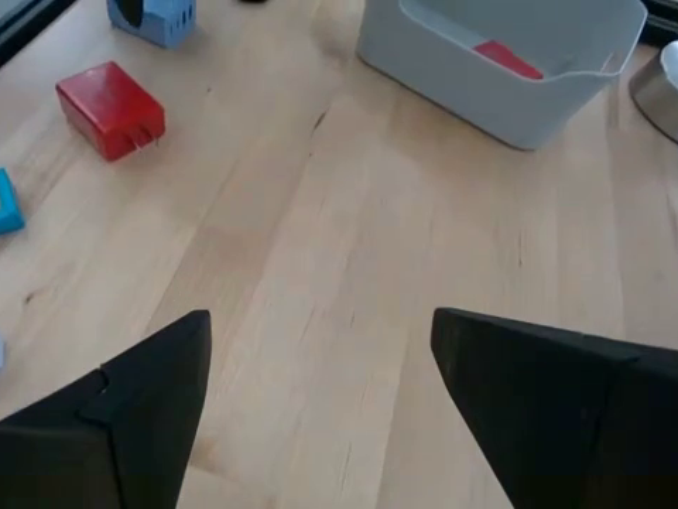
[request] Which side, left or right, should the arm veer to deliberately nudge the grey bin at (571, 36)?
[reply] right
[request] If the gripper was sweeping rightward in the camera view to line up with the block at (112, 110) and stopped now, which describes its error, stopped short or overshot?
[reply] overshot
